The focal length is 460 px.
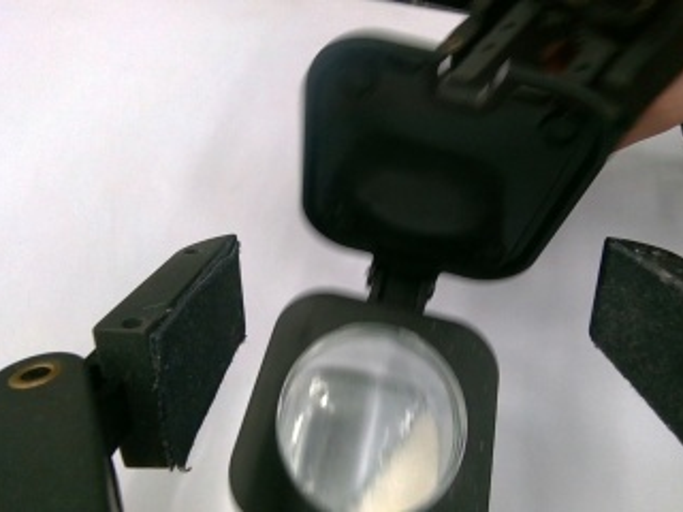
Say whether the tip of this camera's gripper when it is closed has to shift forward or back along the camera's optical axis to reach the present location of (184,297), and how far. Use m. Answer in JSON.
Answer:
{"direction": "back", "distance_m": 0.032}

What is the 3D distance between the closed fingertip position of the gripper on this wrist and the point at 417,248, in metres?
0.033

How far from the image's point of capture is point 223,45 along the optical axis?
1.071 feet

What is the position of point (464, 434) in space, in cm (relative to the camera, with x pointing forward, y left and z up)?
(13.6, -3.7, -5.3)

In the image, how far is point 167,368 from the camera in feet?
0.238

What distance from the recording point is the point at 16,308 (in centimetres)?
23.3

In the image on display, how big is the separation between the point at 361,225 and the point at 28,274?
0.193m

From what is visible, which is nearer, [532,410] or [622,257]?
[622,257]

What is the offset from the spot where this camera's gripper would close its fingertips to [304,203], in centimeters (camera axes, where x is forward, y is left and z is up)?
(2.8, 2.8, 1.8)

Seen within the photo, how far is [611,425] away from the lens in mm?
217

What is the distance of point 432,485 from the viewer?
0.128m

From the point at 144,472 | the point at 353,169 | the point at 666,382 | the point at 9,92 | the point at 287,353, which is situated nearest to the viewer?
the point at 666,382

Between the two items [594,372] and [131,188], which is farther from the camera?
[131,188]

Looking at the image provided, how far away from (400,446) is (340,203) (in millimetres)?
72

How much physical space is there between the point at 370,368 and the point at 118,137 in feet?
0.744

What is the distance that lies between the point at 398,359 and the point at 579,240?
0.582 feet

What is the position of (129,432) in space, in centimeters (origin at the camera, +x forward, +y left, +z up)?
(7.3, 3.3, -2.7)

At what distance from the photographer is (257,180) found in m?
0.275

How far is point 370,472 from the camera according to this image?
129mm

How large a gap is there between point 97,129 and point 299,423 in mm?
238

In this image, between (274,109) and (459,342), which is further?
(274,109)

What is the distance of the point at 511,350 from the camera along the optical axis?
0.762 feet

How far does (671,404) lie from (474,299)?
169 mm

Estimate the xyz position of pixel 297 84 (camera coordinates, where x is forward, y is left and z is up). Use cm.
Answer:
(31.3, 2.9, 11.5)

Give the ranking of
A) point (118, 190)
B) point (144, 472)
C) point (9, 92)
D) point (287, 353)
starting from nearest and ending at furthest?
point (287, 353), point (144, 472), point (118, 190), point (9, 92)

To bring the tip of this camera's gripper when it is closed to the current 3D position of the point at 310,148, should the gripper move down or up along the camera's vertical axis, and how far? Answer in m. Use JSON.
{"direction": "up", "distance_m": 0.030}

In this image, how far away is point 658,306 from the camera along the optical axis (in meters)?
0.079
